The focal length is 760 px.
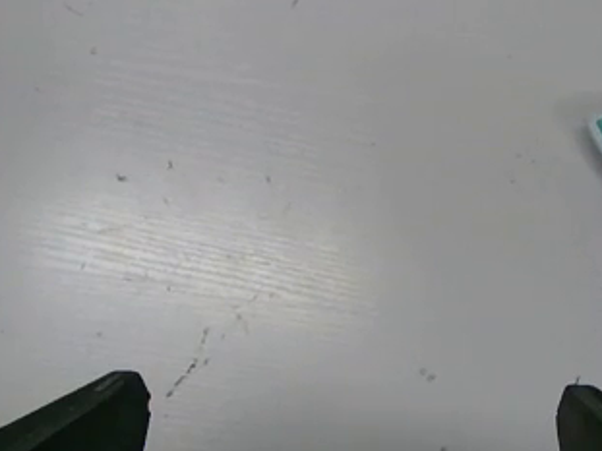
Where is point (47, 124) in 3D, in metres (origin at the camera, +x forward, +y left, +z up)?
(0.416, 0.130, 0.051)

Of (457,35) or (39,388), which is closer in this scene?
(39,388)

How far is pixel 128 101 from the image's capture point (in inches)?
16.45

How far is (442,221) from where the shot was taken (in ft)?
1.335

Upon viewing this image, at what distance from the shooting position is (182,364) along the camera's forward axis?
39.7 cm

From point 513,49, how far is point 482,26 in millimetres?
21

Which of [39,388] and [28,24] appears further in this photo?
[28,24]

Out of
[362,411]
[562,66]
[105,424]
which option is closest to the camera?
[105,424]

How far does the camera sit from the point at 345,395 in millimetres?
394

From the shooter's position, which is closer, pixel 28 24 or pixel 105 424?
pixel 105 424

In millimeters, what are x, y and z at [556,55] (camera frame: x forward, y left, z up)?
(421, -142, 94)

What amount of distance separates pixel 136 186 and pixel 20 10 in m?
0.110

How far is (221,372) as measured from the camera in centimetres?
39.6

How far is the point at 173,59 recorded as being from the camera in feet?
1.382

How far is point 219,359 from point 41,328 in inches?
3.62

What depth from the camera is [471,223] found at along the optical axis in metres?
0.407

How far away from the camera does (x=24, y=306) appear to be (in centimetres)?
40.2

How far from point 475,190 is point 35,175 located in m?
0.230

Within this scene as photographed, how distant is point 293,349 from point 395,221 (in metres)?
0.087

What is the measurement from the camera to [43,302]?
1.320ft

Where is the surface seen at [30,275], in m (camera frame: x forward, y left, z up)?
(0.404, 0.138, -0.027)

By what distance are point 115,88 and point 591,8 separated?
0.865 feet

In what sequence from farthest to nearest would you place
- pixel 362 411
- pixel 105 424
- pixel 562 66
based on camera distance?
pixel 562 66 → pixel 362 411 → pixel 105 424
